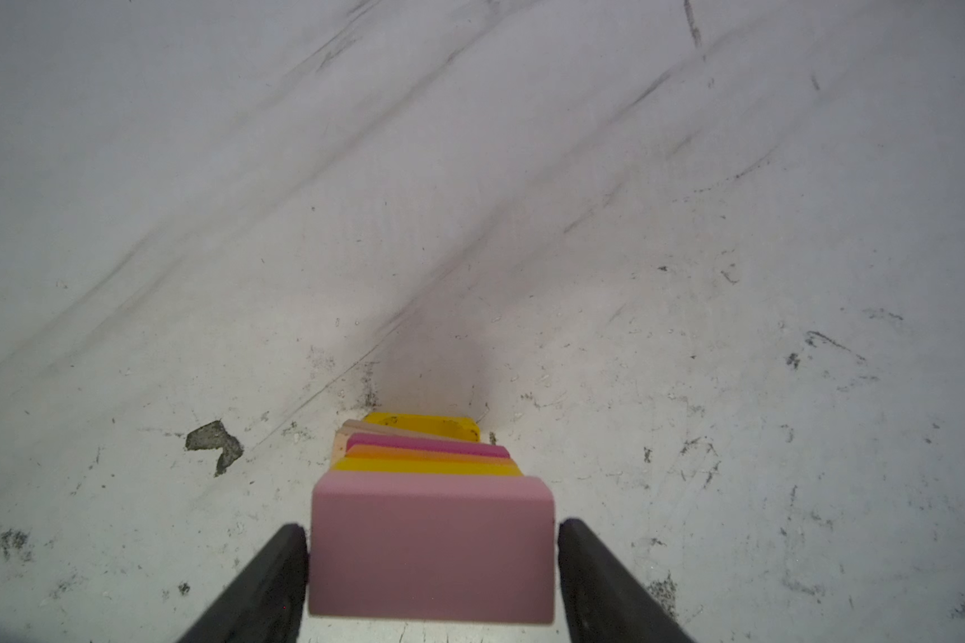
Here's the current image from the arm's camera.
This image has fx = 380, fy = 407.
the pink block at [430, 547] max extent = 6 cm
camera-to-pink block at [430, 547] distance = 9 cm
